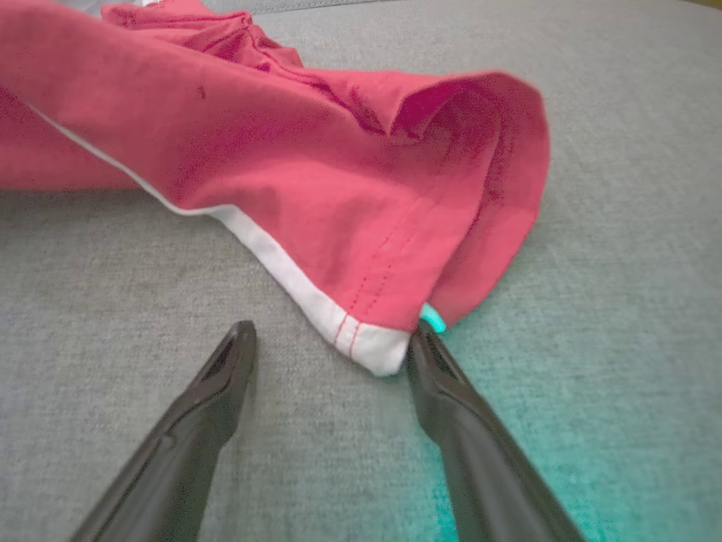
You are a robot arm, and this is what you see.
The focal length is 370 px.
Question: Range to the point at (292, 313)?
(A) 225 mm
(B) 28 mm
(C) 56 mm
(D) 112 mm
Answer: (D) 112 mm

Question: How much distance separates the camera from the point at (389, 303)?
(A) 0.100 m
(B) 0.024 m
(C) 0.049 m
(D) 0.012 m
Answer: (A) 0.100 m

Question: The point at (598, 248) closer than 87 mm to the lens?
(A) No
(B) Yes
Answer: (A) No

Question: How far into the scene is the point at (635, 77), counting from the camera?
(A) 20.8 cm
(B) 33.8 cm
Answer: (A) 20.8 cm

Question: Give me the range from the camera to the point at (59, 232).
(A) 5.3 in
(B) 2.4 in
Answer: (A) 5.3 in

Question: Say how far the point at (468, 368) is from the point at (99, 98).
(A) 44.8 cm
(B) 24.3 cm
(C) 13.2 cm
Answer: (C) 13.2 cm

